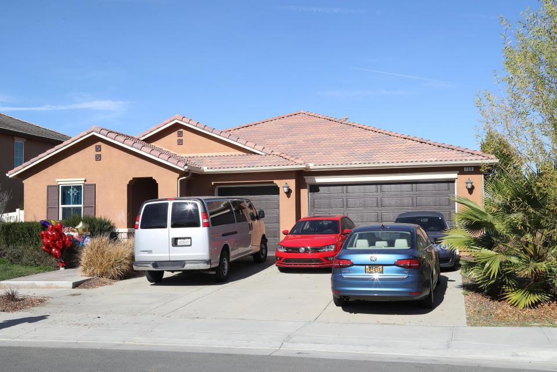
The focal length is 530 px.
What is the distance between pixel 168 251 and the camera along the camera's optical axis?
483 inches

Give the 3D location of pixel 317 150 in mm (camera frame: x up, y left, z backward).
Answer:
(1372, -1483, -20297)

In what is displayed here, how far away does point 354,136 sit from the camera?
21.6m

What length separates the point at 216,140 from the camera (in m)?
20.4

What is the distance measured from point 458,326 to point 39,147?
25520 mm

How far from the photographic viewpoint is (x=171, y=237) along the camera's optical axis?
40.3ft

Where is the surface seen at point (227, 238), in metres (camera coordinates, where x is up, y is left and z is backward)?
(-1.31, 1.30, -13.33)

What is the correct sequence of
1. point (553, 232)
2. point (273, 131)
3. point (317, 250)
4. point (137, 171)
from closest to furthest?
point (553, 232) → point (317, 250) → point (137, 171) → point (273, 131)

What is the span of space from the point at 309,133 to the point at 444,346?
1629cm

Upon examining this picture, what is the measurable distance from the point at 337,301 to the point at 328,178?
9.18m

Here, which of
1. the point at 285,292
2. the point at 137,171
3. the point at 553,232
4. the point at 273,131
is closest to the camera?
the point at 553,232

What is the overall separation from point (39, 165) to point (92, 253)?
20.4ft

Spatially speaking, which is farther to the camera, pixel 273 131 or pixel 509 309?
pixel 273 131

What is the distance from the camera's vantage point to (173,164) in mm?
16797

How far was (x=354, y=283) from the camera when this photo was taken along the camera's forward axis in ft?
29.6

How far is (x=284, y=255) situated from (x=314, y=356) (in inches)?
272

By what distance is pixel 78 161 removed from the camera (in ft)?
59.3

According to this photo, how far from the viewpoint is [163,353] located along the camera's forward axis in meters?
7.31

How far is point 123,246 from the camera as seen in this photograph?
14.5 meters

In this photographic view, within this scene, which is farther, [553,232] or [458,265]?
[458,265]

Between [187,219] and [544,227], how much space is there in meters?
7.47

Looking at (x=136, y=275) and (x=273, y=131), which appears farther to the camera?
(x=273, y=131)

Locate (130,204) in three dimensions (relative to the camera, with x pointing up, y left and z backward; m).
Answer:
(-0.61, 4.96, -17.72)
